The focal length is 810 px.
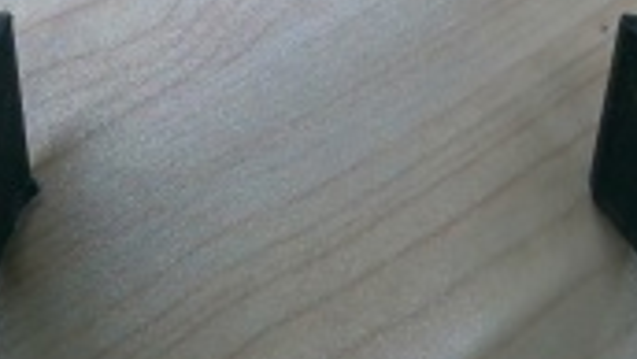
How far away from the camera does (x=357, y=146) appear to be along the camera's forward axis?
0.11 meters

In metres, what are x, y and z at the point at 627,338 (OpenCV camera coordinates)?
(0.036, 0.018, 0.100)

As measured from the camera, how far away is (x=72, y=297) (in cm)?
9.8

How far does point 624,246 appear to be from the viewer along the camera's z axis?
10.4 centimetres

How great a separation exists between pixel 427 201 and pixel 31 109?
0.05m

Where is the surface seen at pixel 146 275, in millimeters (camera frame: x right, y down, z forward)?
(-21, 12, 99)

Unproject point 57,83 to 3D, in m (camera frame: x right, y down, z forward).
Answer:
(-0.036, -0.013, 0.107)

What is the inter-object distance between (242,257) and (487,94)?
40 mm

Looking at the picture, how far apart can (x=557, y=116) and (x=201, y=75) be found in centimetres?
4.8

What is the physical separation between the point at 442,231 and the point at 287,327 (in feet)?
0.07

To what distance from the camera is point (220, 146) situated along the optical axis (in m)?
0.10

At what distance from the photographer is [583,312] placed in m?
0.10

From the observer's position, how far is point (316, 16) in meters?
0.11

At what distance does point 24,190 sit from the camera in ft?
0.33

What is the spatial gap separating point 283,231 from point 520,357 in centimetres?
3.2

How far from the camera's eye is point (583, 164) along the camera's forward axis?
4.24 inches

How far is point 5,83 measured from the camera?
85 millimetres

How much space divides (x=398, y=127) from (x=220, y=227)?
0.089 ft
